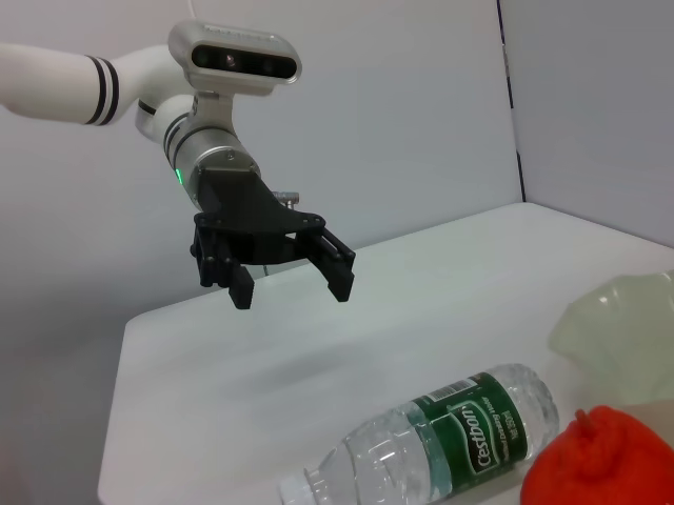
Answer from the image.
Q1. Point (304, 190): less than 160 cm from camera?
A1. yes

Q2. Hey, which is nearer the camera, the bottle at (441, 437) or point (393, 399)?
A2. the bottle at (441, 437)

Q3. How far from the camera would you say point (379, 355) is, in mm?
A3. approximately 598 mm

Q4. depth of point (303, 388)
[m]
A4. approximately 0.568 m

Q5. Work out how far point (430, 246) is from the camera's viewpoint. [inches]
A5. approximately 33.8 in

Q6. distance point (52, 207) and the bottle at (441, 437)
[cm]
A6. approximately 60.7 cm

